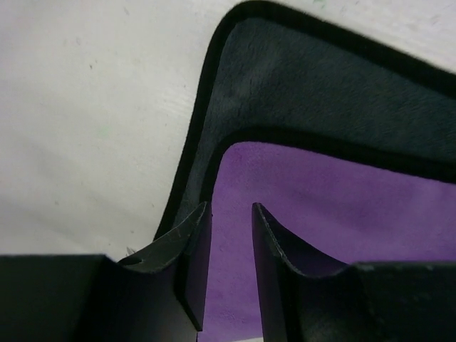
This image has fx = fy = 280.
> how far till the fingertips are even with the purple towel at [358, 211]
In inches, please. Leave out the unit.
0.6
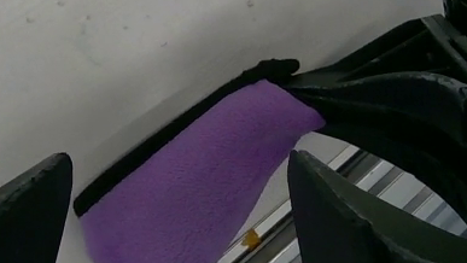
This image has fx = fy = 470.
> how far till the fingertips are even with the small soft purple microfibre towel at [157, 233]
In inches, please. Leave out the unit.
0.6
